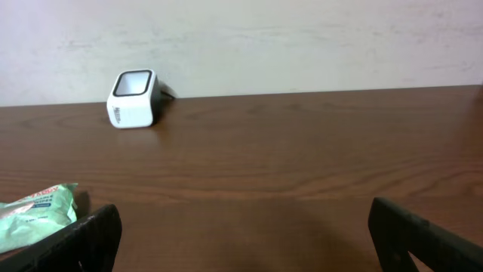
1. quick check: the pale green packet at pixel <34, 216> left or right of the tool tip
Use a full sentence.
To center on the pale green packet at pixel <34, 216>, the arm must translate left.
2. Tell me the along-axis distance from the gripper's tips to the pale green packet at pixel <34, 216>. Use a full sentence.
In the pointing direction, the distance still to close between the jaws and the pale green packet at pixel <34, 216> is 13.7 cm.
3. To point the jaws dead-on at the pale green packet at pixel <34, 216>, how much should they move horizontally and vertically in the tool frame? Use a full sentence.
To line the gripper up with the pale green packet at pixel <34, 216> in its own frame, it should move 23.2 cm to the left and 12.6 cm down.
